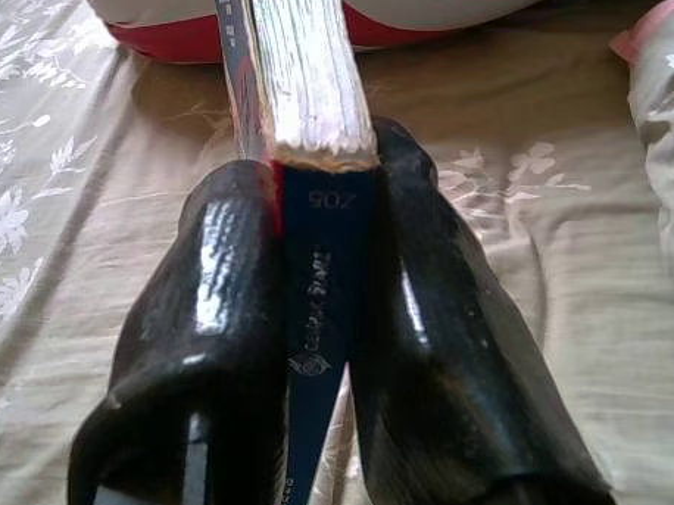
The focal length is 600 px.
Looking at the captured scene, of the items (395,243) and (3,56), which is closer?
(395,243)

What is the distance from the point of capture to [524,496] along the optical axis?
0.067 metres

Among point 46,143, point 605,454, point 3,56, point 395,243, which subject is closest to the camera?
point 395,243

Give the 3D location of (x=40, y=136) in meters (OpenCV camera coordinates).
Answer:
(-0.360, -0.140, 0.683)

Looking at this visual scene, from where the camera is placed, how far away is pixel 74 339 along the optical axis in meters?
0.504

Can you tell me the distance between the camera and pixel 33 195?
624mm

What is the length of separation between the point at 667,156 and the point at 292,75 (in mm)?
443

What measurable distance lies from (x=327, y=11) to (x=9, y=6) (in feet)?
3.368

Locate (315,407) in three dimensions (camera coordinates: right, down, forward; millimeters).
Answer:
(-4, 24, 94)

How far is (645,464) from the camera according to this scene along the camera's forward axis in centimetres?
36.5

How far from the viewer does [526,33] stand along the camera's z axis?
1.926ft

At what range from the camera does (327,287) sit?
0.075m

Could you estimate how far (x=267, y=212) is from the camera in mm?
67

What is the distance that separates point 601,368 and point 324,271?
383mm

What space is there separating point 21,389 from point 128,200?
20.4 cm

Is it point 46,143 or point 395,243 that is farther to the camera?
point 46,143

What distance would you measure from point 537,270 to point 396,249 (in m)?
0.421

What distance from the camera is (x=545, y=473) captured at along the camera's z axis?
0.068 meters

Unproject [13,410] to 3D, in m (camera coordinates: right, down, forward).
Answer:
(-0.266, 0.129, 0.474)

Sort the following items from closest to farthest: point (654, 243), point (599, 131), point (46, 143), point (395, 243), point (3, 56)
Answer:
point (395, 243) < point (654, 243) < point (599, 131) < point (46, 143) < point (3, 56)

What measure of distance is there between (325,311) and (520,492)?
3.0 centimetres

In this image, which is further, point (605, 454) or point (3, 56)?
point (3, 56)

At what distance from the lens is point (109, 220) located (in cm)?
57.9
